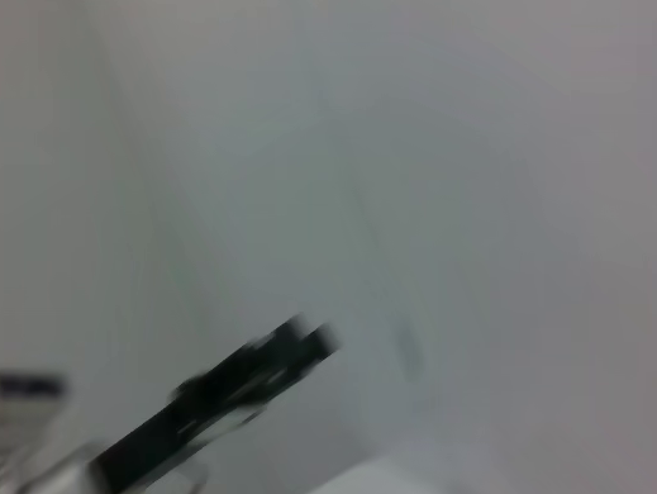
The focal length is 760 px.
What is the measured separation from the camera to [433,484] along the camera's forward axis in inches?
29.07

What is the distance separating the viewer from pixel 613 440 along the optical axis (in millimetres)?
500

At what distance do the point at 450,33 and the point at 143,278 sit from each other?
0.642m

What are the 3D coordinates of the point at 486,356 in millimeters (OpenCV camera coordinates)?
(121, 84, 587)

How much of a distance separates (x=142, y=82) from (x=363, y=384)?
0.499 metres

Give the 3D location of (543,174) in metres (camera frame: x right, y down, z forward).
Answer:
(0.127, -0.043, 0.452)

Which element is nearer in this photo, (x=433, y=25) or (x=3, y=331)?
(x=433, y=25)

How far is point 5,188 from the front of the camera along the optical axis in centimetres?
93.6

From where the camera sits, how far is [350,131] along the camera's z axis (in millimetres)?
617

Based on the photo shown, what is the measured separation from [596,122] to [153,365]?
73.8 cm

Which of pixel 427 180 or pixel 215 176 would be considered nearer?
pixel 427 180

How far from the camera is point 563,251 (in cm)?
46.4

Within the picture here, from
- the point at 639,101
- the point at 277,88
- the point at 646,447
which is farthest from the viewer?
the point at 277,88

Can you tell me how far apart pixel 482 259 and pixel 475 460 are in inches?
8.36

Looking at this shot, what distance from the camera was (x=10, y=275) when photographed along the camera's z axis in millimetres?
930

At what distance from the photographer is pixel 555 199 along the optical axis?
45.2 centimetres

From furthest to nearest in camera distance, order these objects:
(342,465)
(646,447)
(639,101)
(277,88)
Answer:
(342,465)
(277,88)
(646,447)
(639,101)

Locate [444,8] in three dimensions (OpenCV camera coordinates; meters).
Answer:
(0.072, -0.147, 0.472)

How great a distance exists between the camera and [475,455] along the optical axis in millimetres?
657

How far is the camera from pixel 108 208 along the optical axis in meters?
0.992

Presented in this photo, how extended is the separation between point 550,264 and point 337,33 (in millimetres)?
239

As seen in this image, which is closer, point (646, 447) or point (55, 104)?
point (646, 447)

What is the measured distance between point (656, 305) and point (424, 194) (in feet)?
0.652
